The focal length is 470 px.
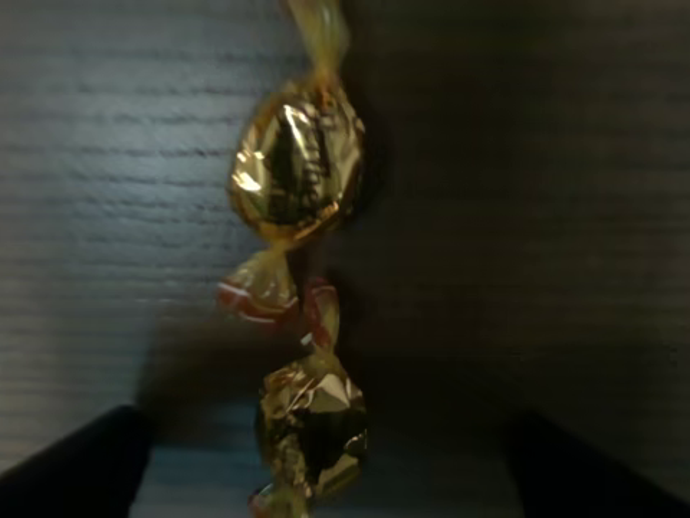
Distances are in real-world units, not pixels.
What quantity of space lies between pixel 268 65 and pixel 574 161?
58 millimetres

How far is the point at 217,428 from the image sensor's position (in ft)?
0.323

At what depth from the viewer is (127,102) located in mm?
85

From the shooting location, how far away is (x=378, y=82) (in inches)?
3.30

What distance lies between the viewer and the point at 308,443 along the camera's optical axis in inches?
3.25

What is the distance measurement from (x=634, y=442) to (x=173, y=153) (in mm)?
111

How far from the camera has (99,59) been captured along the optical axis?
8.3cm

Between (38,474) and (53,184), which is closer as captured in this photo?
(38,474)

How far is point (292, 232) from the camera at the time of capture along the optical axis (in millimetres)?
76

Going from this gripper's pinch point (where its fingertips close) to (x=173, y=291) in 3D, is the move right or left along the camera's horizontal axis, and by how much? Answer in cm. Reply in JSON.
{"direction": "left", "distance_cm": 3.2}

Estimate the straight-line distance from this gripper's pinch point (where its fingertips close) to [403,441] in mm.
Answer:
16

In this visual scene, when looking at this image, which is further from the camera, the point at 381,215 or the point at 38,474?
the point at 381,215

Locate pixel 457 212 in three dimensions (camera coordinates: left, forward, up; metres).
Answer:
(-0.021, 0.089, 0.009)

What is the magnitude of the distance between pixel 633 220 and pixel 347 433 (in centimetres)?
6.7

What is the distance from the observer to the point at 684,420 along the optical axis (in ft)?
0.326

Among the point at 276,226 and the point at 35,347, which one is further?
the point at 35,347

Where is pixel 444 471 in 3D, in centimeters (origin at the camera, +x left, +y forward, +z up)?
(-2.1, 10.1, -4.6)

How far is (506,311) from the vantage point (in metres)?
0.093

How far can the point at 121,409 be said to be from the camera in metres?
0.093

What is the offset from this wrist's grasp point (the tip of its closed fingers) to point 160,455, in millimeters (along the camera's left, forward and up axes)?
(38, 1, -11)

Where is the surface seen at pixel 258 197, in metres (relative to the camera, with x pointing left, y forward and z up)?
(0.013, 0.072, 0.009)

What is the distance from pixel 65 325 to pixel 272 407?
4.6cm

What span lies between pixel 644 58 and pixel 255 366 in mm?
92
